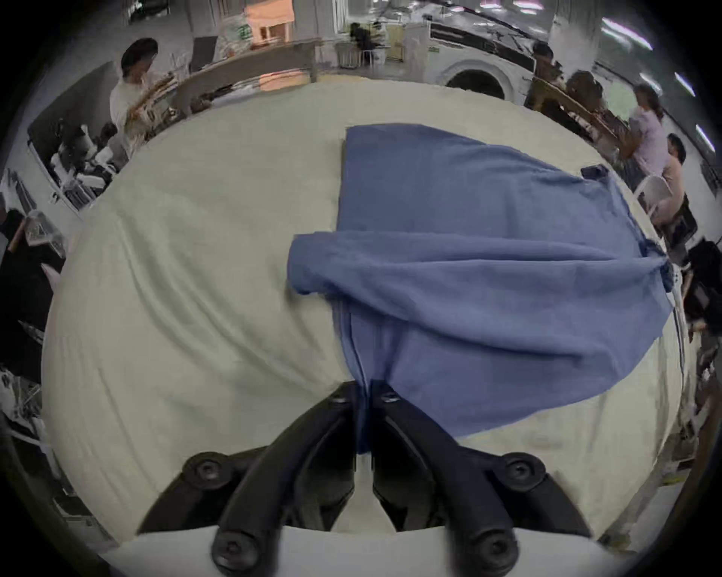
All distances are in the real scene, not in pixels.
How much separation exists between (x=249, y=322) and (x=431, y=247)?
13.1 cm

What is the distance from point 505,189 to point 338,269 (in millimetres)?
191

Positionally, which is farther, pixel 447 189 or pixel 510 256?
pixel 447 189

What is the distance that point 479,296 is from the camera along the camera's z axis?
130 mm

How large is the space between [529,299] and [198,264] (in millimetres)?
270

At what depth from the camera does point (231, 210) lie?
0.174m

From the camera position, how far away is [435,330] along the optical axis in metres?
0.124

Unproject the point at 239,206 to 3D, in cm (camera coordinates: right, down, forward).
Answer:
(-11.8, -8.0, 17.6)

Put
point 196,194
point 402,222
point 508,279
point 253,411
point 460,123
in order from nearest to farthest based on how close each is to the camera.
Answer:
1. point 253,411
2. point 508,279
3. point 402,222
4. point 196,194
5. point 460,123

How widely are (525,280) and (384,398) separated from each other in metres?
0.136

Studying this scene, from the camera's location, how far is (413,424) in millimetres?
68

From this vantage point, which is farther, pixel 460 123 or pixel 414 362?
pixel 460 123

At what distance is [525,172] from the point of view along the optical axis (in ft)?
0.604

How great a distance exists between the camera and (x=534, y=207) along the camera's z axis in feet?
0.543

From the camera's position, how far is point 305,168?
0.655 feet

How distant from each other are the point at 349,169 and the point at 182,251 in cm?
17.9

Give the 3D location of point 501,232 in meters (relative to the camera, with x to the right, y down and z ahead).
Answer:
(0.121, -0.049, 0.156)

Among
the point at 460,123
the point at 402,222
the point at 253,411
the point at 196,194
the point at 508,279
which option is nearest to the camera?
the point at 253,411

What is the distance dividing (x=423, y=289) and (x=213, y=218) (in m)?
0.201

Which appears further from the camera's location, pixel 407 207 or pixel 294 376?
pixel 407 207

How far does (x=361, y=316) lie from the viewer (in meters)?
0.132

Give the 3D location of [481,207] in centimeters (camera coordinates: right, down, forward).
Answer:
(10.7, -7.3, 16.4)

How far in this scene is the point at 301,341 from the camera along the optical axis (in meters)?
0.125
